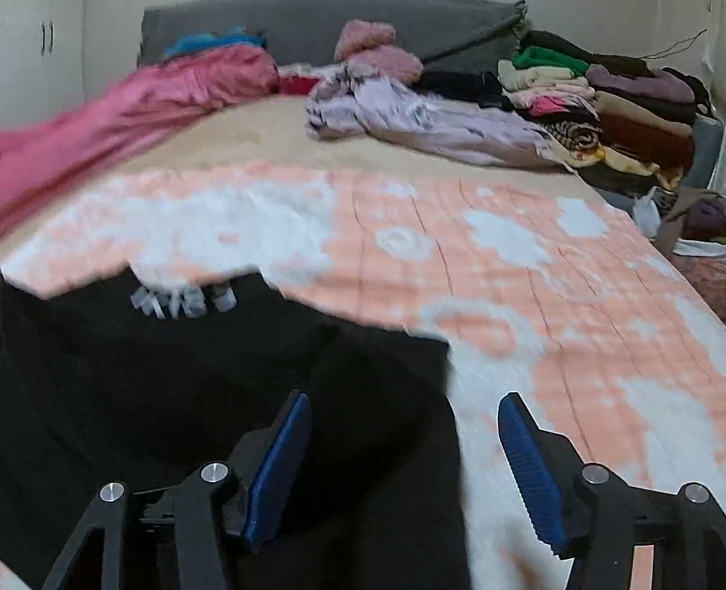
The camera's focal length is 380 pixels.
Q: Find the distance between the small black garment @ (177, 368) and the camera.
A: 21.6 centimeters.
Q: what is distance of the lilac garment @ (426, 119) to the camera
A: 82.0 centimeters.
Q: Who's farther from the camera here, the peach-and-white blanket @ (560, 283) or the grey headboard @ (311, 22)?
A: The grey headboard.
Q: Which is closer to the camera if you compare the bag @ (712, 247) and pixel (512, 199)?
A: Pixel (512, 199).
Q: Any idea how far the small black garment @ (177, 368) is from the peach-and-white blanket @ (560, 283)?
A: 34.3 centimeters.
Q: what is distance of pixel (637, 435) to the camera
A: 18.6 centimeters.
